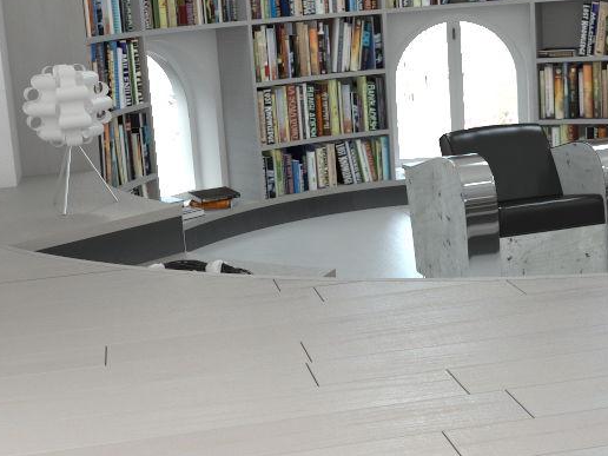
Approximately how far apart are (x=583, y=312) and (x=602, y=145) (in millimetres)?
2605

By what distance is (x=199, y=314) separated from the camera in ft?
7.95

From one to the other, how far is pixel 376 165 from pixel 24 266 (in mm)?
4122

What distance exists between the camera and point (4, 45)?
14.6 feet

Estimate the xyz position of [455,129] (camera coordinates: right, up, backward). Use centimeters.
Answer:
(105, 69, -723)

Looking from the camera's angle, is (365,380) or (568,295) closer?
(365,380)

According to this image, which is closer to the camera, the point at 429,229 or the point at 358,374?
the point at 358,374

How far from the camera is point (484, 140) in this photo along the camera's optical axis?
197 inches

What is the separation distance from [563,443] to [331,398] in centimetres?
43

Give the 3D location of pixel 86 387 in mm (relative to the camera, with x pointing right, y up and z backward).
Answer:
(-416, -304, -2009)

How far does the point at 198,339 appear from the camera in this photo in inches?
88.2

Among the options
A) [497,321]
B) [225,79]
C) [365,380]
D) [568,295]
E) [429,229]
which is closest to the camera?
[365,380]

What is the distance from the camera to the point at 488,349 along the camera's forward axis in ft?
6.75

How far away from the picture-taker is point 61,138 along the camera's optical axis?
12.1 feet

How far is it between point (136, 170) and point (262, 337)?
3510 mm

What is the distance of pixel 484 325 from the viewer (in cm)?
220

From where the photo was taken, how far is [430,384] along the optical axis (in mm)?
1899

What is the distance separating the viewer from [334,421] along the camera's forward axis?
1.77m

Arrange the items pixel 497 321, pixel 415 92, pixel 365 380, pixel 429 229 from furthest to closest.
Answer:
1. pixel 415 92
2. pixel 429 229
3. pixel 497 321
4. pixel 365 380

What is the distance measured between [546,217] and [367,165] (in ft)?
7.82

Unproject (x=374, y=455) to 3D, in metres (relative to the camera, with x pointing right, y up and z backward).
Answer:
(0.11, -0.35, -1.63)

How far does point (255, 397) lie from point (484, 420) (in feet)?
1.37

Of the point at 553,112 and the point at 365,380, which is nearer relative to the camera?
the point at 365,380
